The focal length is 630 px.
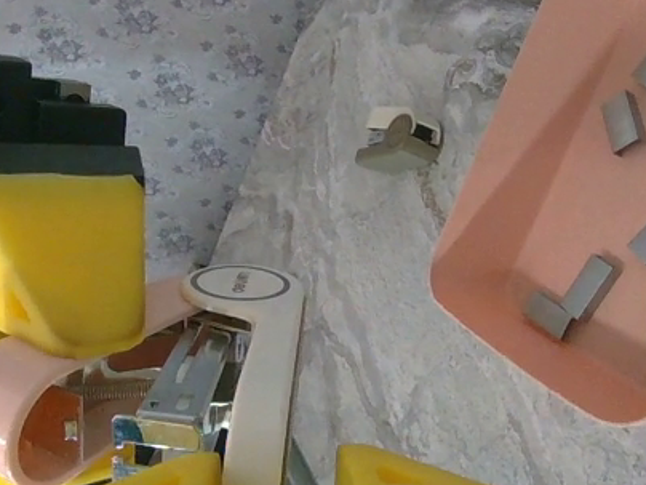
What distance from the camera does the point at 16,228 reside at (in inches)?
3.96

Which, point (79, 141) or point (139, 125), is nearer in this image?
point (79, 141)

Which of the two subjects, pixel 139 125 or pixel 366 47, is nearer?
pixel 366 47

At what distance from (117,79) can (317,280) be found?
35.9cm

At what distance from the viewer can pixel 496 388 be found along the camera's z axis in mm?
306

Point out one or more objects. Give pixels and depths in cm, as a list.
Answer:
- stapler [48, 392]: 9.9 cm
- salmon tray [510, 176]: 30.1 cm

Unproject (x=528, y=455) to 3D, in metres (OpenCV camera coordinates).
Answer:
(0.089, 0.093, 0.280)

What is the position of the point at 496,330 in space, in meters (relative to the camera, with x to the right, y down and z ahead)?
(0.074, 0.038, 0.275)

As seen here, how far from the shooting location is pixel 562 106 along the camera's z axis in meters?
0.298

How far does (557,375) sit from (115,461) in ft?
0.613

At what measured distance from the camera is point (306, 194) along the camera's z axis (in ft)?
1.792

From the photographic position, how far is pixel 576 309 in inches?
10.67

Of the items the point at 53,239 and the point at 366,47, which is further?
the point at 366,47

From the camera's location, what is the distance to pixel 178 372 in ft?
0.358

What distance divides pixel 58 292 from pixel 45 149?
0.045m

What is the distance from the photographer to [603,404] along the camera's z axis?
22.4 cm

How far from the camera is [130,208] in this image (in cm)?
11.5

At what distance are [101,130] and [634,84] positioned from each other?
23.1 centimetres
